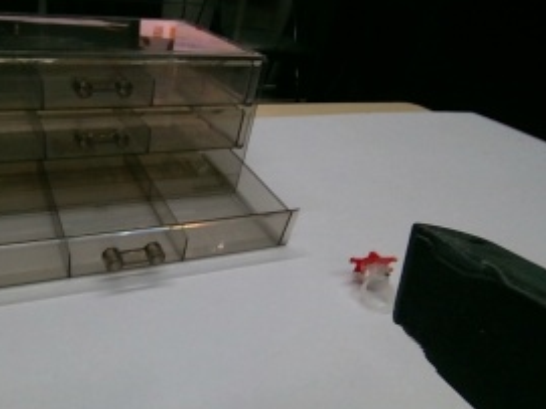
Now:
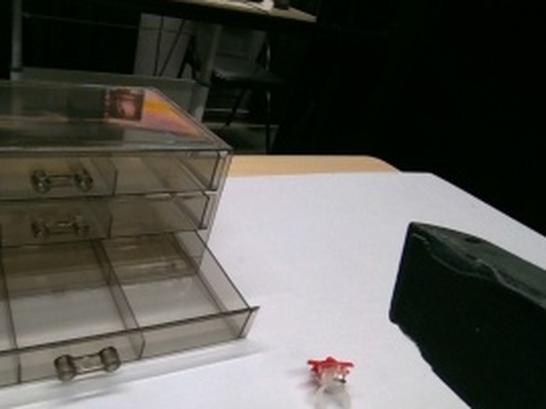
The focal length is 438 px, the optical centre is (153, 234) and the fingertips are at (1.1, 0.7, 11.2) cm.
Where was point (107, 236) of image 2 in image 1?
[146, 151]
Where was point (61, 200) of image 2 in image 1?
[101, 110]
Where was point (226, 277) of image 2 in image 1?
[263, 184]
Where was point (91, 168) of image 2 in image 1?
[129, 76]
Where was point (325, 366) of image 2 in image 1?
[368, 262]
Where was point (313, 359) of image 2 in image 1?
[355, 257]
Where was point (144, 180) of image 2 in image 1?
[180, 91]
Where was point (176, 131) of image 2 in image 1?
[209, 47]
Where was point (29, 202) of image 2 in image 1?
[71, 112]
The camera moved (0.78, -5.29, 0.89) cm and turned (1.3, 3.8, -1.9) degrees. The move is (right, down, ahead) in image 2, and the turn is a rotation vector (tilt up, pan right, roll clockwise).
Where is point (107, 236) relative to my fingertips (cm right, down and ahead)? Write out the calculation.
In image 1: (146, 151)
Lens distortion: small
Corrected for the turn = (146, 151) rotated by (-1.3, -3.8, 1.9) degrees = (120, 160)
Parallax in y = 160 - 236 = -76 px
Pixels from centre = 160 - 234 = -74 px
Depth = (focal length × move down - pixels from centre × move ahead) / parallax = (438 × (-5.29) - (-74) × 0.89) / (-76) = (-2317.02 - (-65.86)) / (-76) = -2251.16 / (-76) = 29.6 cm
Right of the camera = (x - centre x) × depth / focal length = (107 - 153) × 29.6 / 438 = -3.1 cm
Down from the camera = (y - centre y) × depth / focal length = (236 - 234) × 29.6 / 438 = 0.1 cm
From the fingertips = (right, down, depth) - fingertips = (-3.1, 0.1, 29.6) - (1.1, 0.7, 11.2) = (-4.2, -0.6, 18.4) cm
Between the fingers? no
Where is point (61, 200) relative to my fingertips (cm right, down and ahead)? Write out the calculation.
In image 1: (101, 110)
Lens distortion: small
Corrected for the turn = (101, 110) rotated by (-1.3, -3.8, 1.9) degrees = (76, 117)
Parallax in y = 117 - 200 = -83 px
Pixels from centre = 117 - 234 = -117 px
Depth = (focal length × move down - pixels from centre × move ahead) / parallax = (438 × (-5.29) - (-117) × 0.89) / (-83) = (-2317.02 - (-104.13)) / (-83) = -2212.89 / (-83) = 26.7 cm
Right of the camera = (x - centre x) × depth / focal length = (61 - 153) × 26.7 / 438 = -5.6 cm
Down from the camera = (y - centre y) × depth / focal length = (200 - 234) × 26.7 / 438 = -2.1 cm
From the fingertips = (right, down, depth) - fingertips = (-5.6, -2.1, 26.7) - (1.1, 0.7, 11.2) = (-6.7, -2.8, 15.5) cm
Between the fingers? no
